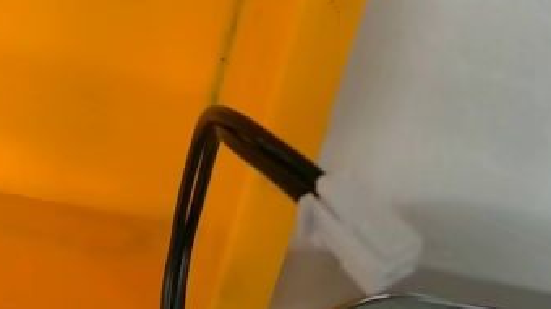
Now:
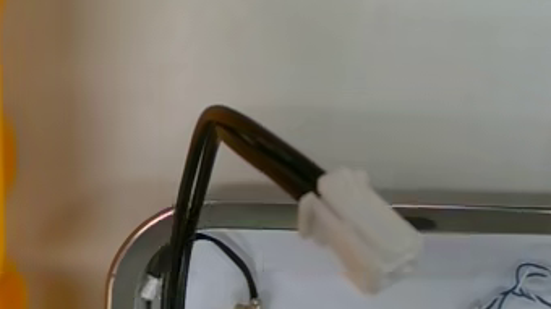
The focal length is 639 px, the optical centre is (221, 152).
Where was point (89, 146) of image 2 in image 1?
hidden
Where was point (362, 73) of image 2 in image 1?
out of view
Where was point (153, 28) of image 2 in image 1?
[382, 115]
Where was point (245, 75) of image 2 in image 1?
[455, 172]
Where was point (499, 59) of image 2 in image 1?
out of view
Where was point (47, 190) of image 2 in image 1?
hidden
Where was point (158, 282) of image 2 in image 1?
out of view
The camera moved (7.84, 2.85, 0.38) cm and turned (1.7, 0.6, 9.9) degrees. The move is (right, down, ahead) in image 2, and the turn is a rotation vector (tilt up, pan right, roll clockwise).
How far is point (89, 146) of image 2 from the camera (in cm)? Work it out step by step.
Same point in image 1: hidden, so can't triangulate
Depth by eye ~ 24.3 cm
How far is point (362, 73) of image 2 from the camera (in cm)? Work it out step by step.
Same point in image 1: out of view, so can't triangulate
Depth by eye ~ 24.7 cm
